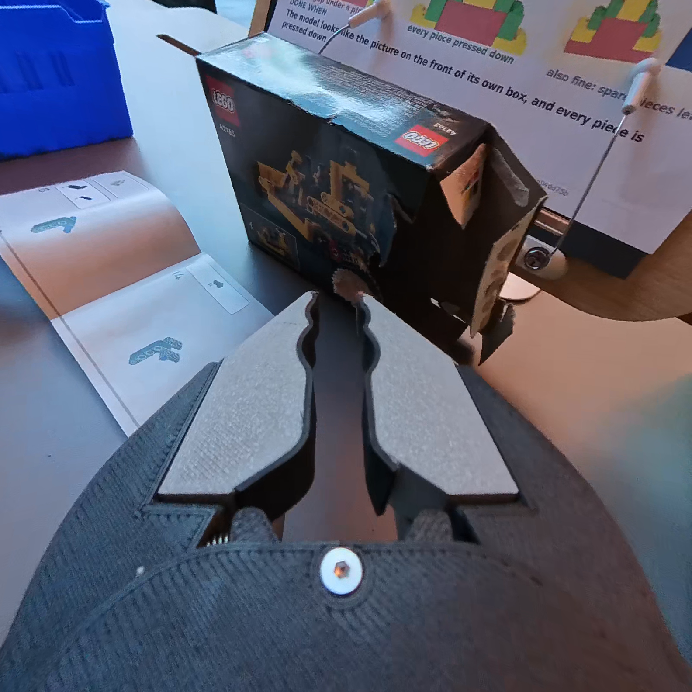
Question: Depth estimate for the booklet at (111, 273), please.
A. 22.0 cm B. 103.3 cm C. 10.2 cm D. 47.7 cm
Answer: A

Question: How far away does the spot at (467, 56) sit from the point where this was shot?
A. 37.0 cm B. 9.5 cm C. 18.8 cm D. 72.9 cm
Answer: C

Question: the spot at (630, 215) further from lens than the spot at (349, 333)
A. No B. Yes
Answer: A

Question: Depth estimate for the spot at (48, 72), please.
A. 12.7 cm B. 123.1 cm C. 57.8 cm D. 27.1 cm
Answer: D

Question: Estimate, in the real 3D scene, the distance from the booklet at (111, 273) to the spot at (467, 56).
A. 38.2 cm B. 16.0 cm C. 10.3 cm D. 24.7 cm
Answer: D

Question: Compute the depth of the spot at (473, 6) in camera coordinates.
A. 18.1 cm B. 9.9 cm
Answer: A

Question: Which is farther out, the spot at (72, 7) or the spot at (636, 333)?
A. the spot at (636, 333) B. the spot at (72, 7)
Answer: B

